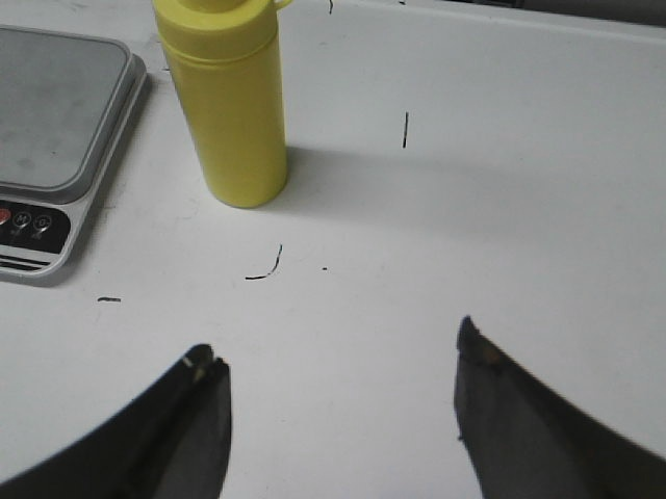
The depth of pixel <287, 372> is 332 mm.
The scene depth at pixel <231, 53> is 258 mm.
As far as I can tell, pixel <373, 449> is 312 mm from the camera.
In this image, the depth of pixel <394, 284> is roughly 364 mm.
In the real scene, pixel <231, 53> and pixel <287, 372> are separated by 196 mm, point to point.
The vector from pixel <394, 284> to pixel <81, 435> has a length of 220 mm.
The picture puts pixel <81, 435> at a depth of 311 mm.
The z-distance from the camera to pixel <70, 82> is 390 mm.
